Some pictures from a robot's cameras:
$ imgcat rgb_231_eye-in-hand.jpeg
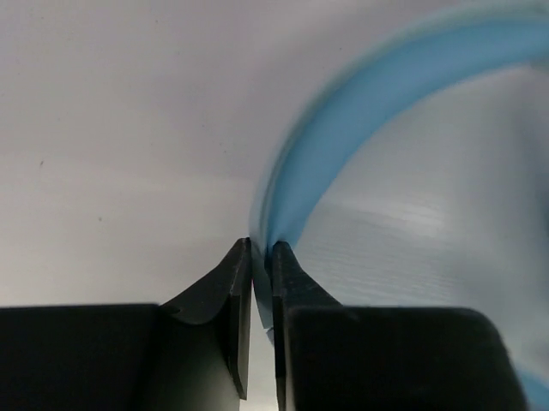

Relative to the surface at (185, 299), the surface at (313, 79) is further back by 3.7 inches.
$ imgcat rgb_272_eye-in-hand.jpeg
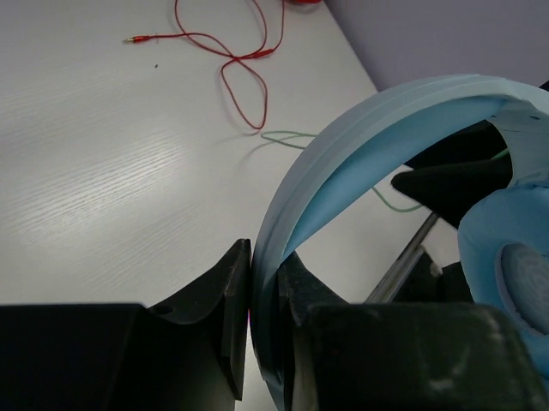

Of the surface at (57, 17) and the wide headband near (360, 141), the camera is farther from the surface at (57, 17).
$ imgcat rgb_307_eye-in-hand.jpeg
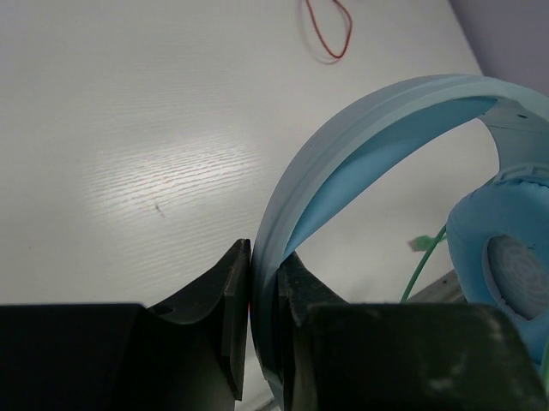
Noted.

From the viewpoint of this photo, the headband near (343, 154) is 4.4 inches away.
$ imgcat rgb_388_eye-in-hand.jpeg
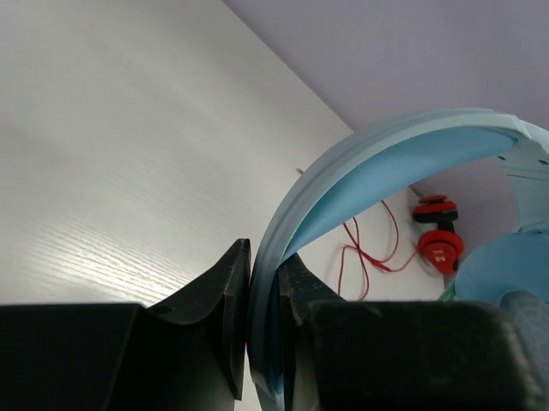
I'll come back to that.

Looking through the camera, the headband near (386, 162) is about 4.9 inches away.
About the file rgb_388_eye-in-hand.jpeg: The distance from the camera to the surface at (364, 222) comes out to 23.1 inches.
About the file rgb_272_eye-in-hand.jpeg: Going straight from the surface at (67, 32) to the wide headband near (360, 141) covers 17.6 inches.
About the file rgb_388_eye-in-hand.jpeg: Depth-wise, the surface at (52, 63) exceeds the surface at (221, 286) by 7.8 inches.
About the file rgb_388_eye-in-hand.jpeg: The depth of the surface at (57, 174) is 10.6 inches.
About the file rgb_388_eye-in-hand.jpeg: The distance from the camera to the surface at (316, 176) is 4.3 inches.
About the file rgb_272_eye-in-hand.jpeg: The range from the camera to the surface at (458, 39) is 25.0 inches.
